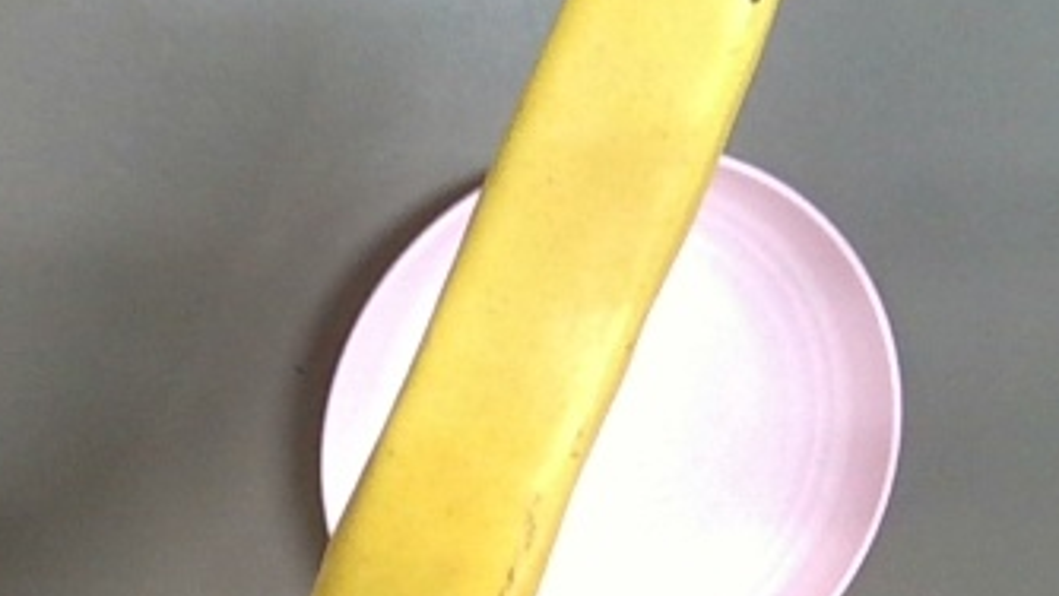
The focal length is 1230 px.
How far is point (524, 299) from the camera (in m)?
0.148
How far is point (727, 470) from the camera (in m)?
0.413
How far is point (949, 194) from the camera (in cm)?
42.3
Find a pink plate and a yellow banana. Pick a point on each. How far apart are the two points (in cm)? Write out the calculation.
Pink plate: pixel (730, 499), depth ≈ 41.6 cm
Yellow banana: pixel (623, 118), depth ≈ 14.6 cm
Offset across the image ≈ 11.0 cm
Depth offset = 41.6 − 14.6 = 27.0 cm
Total distance = √(offset across the image² + depth offset²) = √(11.0² + 27.0²) = 29.2 cm
